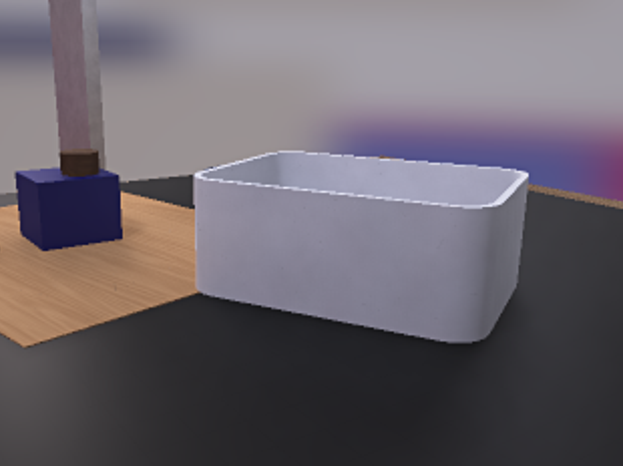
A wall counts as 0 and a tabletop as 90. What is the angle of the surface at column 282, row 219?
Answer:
About 0 degrees
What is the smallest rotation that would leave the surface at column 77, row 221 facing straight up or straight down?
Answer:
About 90 degrees
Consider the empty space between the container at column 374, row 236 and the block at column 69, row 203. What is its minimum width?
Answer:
About 13 centimeters
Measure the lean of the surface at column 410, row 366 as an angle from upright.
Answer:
About 90 degrees
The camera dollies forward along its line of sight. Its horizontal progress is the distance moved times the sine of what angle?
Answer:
About 75 degrees
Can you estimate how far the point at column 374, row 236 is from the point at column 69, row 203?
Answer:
About 30 centimeters
